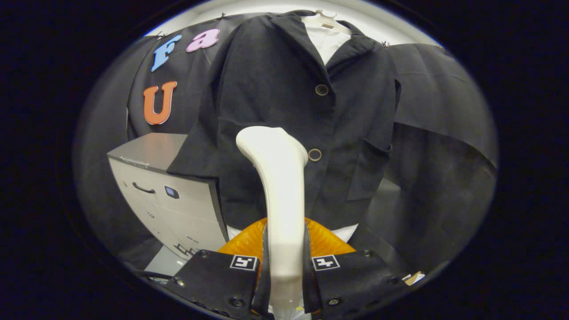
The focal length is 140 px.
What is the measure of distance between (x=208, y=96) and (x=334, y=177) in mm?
320

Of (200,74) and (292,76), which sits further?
(200,74)

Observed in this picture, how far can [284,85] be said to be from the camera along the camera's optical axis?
19.5 centimetres

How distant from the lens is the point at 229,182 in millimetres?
225

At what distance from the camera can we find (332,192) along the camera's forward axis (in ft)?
0.85

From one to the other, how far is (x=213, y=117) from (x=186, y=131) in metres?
0.54

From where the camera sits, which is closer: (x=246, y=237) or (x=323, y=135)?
(x=246, y=237)

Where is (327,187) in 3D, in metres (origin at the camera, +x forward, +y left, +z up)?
(0.257, -0.073, -0.054)

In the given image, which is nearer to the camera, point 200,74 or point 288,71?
point 288,71

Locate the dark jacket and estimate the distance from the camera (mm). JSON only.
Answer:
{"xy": [284, 89], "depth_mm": 198}

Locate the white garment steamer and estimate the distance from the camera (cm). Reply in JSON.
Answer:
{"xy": [278, 178], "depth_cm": 11.8}

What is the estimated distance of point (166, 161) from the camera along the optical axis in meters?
0.34

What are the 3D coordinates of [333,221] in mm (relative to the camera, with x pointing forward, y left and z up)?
(277, -99, -149)

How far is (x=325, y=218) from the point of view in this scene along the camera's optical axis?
27.2 cm

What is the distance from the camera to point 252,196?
23.7 centimetres

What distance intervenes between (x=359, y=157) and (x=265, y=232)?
0.23 meters

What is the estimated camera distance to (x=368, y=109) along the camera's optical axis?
0.23 meters

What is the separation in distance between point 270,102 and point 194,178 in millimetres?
219

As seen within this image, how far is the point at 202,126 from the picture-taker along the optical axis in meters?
0.28
